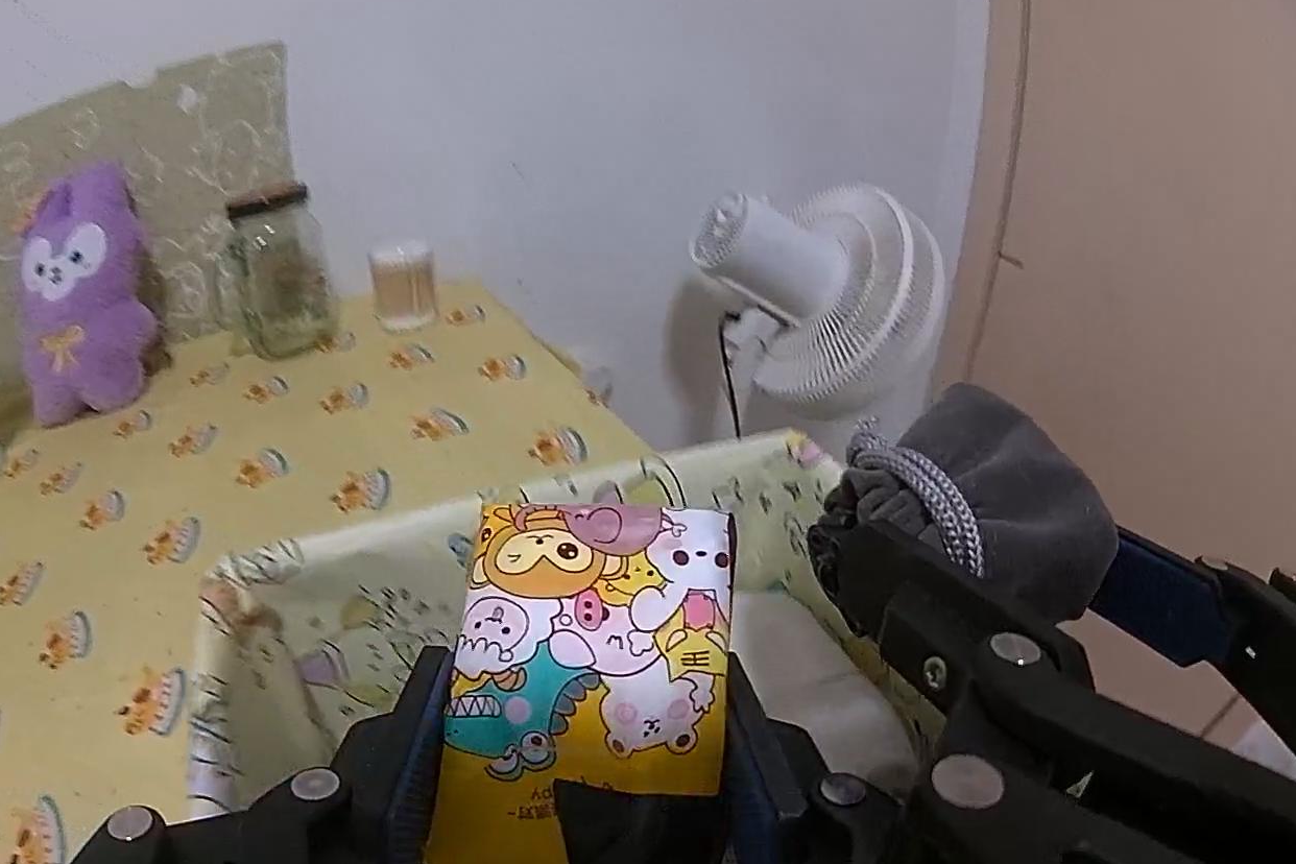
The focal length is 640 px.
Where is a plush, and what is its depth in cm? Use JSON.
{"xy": [87, 331], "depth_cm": 40.8}
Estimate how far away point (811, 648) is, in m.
0.181
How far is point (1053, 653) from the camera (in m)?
0.066
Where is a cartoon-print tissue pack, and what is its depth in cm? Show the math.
Pixel: (592, 651)
Edge pixels: (453, 679), (725, 716)
Size in pixels = sqrt((725 - 453)^2 + (716 - 679)^2) = 275 px
Physical size ≈ 4.5 cm
Distance = focal length * physical size / size in pixels = 640 * 4.5 / 275 = 10.5 cm
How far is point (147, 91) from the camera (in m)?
0.403
